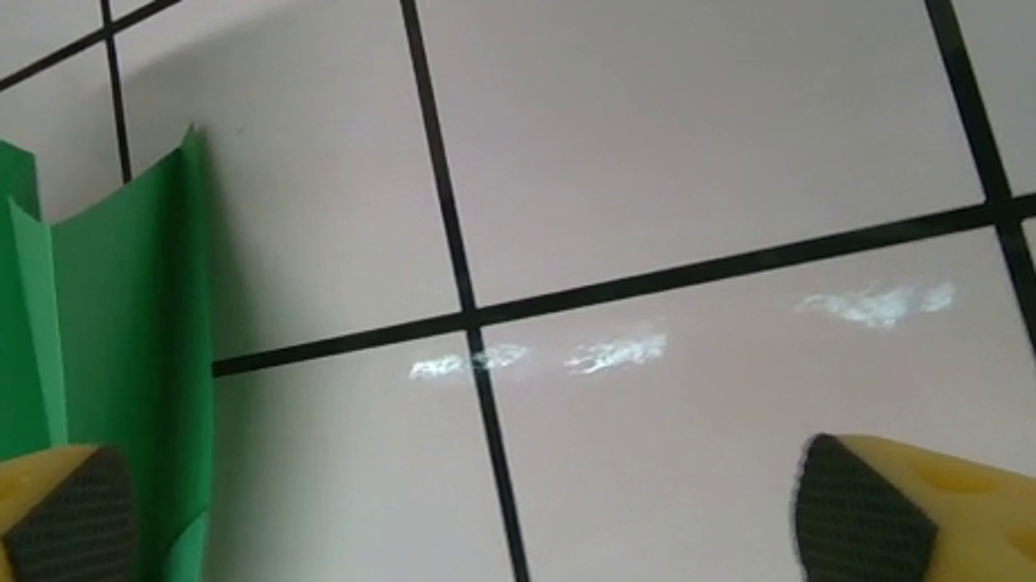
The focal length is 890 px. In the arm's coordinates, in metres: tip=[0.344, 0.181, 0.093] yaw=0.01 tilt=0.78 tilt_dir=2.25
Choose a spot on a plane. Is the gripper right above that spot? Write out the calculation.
Plane: at (120, 331)
Going straight down, the gripper lands at: (698, 388)
Error right in the picture ≈ -0.117 m
Error up in the picture ≈ 0.010 m
Picture right, in the arm's axes = (cos(yaw), sin(yaw)) = (cos(0.01), sin(0.01)) = (1.000, 0.010)
Picture up, in the arm's axes = (-sin(yaw), cos(yaw)) = (-0.010, 1.000)
Move = error right · picture right + error up · picture up = -0.117 · (1.000, 0.010) + 0.010 · (-0.010, 1.000) = (-0.117, 0.009) m
Target = tip + move = (0.344, 0.181) + (-0.117, 0.009) = (0.227, 0.190) m
Distance to move = √((-0.117)² + 0.009²) = 0.117 m
Lined up (within 0.02 m)? 0.117 ≥ 0.02, so no
